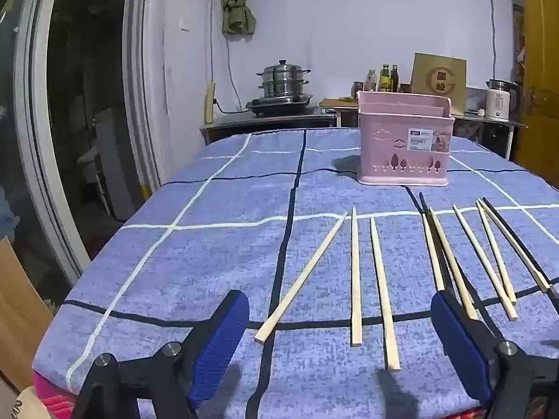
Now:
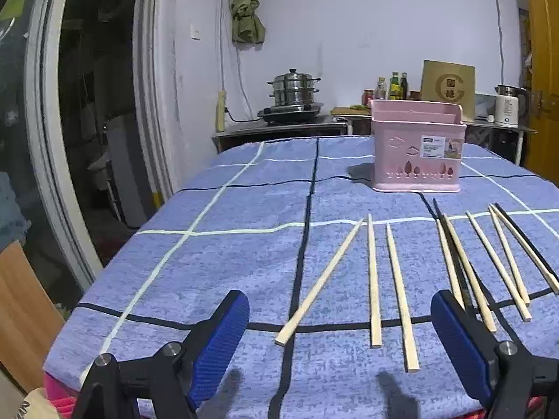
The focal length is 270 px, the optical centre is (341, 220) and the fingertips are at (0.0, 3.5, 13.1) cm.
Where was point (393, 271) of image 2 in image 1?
[376, 267]
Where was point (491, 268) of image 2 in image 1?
[478, 264]
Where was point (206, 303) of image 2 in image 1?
[187, 299]
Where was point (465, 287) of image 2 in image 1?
[450, 284]
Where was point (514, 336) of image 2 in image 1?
[499, 335]
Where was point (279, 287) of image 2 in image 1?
[259, 282]
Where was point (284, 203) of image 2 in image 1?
[268, 197]
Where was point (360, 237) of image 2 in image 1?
[343, 232]
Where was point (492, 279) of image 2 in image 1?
[478, 276]
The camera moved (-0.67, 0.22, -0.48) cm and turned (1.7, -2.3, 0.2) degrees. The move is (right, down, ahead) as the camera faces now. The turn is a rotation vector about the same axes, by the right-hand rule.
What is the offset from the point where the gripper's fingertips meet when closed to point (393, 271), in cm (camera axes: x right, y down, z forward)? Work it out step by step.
Match in image 1: (376, 267)
Lens distortion: small
Without the rotation = (376, 267) rotated by (-1.7, 2.3, -0.2) degrees = (387, 275)
Disparity in x = 387 - 393 = -6 px, too small to triangulate
Estimated depth ≈ 23.7 cm
Right of the camera ≈ 4.7 cm
Down from the camera ≈ 4.6 cm
From the fingertips = (right, down, depth) - fingertips = (4.7, 4.6, 23.7) - (0.0, 3.5, 13.1) = (4.7, 1.1, 10.6) cm
If I closed now, would that point be between the fingertips? no
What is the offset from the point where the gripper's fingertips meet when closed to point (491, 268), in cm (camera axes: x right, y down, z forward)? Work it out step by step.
Match in image 1: (478, 264)
Lens distortion: too large to triangulate
Estimated depth ≈ 23.3 cm
Right of the camera ≈ 14.9 cm
Down from the camera ≈ 4.7 cm
From the fingertips = (right, down, depth) - fingertips = (14.9, 4.7, 23.3) - (0.0, 3.5, 13.1) = (14.9, 1.2, 10.2) cm
If I closed now, would that point be between the fingertips? no
